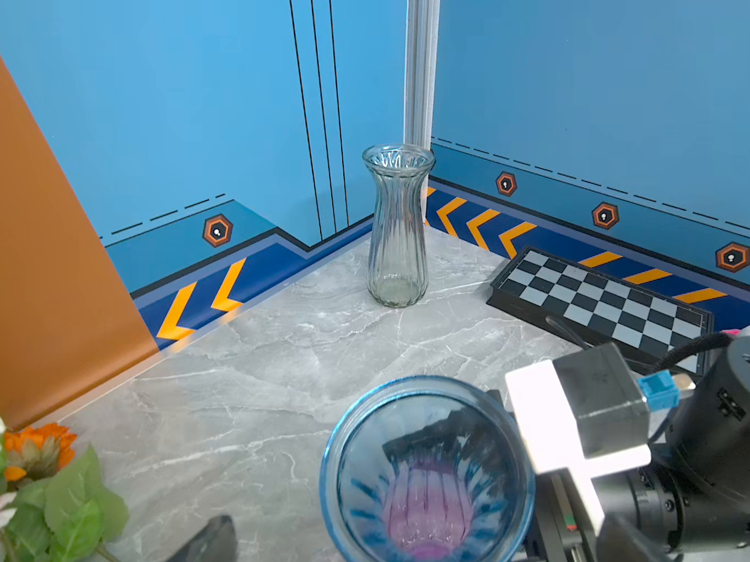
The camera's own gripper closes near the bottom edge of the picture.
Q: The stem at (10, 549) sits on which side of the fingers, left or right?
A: left
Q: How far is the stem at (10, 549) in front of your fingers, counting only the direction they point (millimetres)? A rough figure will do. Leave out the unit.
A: 124
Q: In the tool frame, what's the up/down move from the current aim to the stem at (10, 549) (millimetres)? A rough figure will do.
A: down: 186
